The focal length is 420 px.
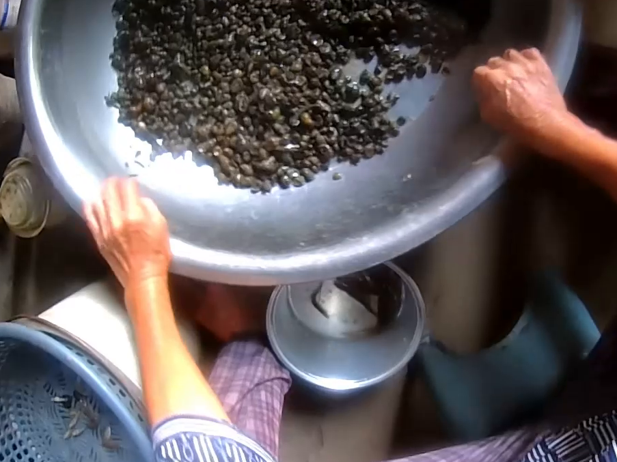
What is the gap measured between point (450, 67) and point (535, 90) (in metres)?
0.198

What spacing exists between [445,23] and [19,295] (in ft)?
2.879

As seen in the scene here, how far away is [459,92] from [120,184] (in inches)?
17.21

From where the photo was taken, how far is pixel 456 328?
0.637 m

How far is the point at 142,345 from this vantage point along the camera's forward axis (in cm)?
36.7

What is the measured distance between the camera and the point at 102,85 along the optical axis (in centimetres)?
46.9

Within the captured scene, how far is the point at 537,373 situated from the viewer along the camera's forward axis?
43.2 centimetres

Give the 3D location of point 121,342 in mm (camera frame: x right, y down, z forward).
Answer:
(-228, 123, 452)

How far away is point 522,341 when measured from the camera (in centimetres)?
47.4

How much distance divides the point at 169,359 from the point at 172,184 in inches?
11.05

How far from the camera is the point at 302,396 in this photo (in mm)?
711

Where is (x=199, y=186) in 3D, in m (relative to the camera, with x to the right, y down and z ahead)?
(-0.152, -0.063, 0.566)

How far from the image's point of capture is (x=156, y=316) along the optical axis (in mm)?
387

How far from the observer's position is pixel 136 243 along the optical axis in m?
0.413

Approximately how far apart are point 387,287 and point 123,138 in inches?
17.76

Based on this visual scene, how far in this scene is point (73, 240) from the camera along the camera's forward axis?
64.3cm

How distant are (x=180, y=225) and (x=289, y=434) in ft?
1.606

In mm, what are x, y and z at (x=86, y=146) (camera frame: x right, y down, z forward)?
(-278, -109, 460)
